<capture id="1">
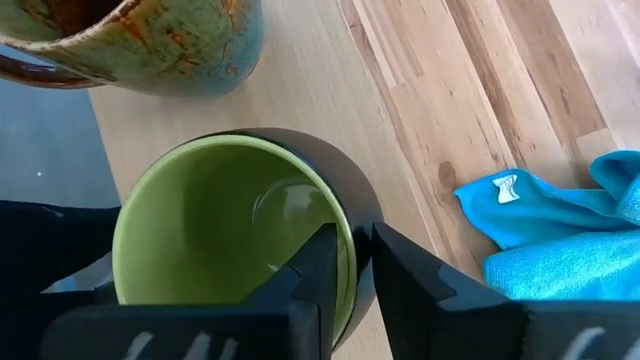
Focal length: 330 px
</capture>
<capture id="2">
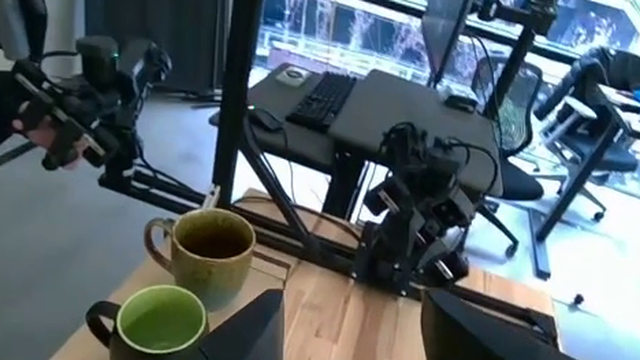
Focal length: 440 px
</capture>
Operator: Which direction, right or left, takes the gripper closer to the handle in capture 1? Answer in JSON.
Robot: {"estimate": "left"}
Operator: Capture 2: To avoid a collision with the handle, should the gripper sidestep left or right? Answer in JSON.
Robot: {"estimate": "right"}
